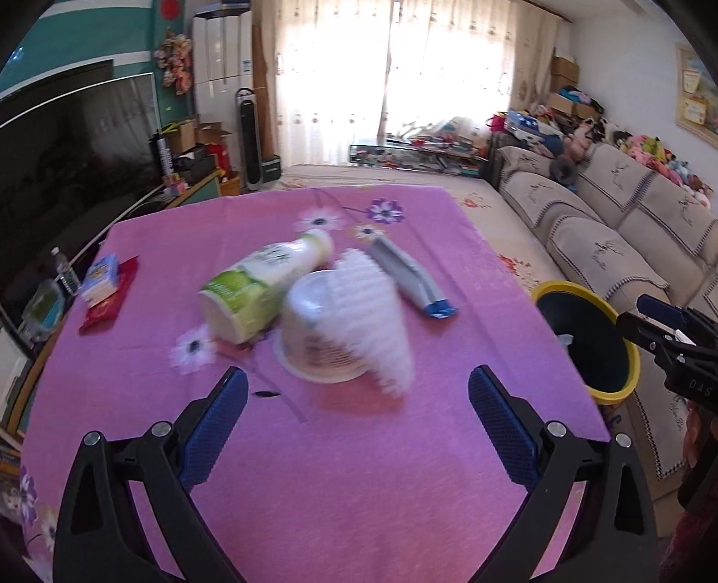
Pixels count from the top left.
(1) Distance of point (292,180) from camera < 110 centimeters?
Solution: no
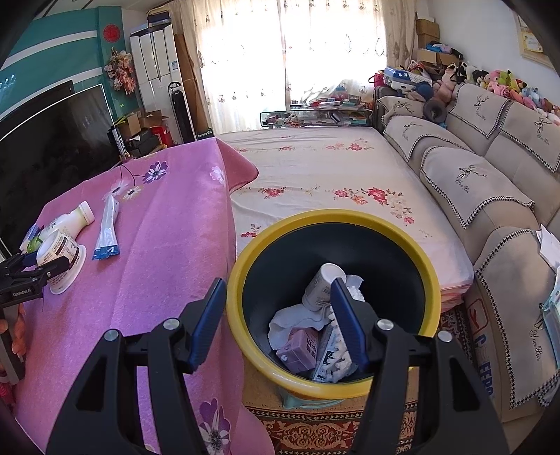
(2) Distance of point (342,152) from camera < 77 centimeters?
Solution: no
